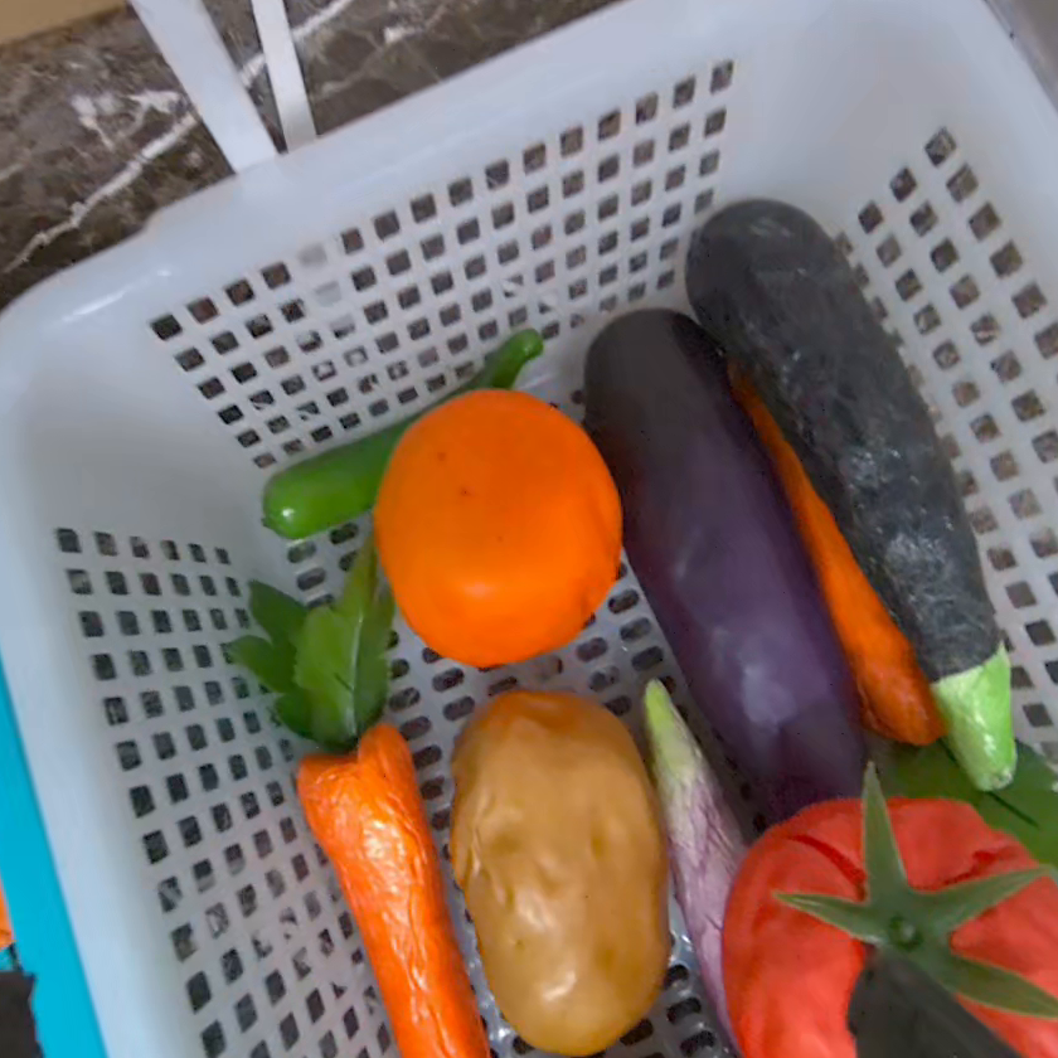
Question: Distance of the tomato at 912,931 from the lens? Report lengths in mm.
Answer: 177 millimetres.

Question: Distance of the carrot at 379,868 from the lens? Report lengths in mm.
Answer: 239 millimetres.

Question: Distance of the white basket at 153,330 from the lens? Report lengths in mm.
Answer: 218 millimetres.

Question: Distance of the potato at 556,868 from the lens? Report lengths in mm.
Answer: 215 millimetres.

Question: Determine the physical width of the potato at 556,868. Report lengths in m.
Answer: 0.06 metres.

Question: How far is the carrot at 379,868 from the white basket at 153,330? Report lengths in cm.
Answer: 15 centimetres.

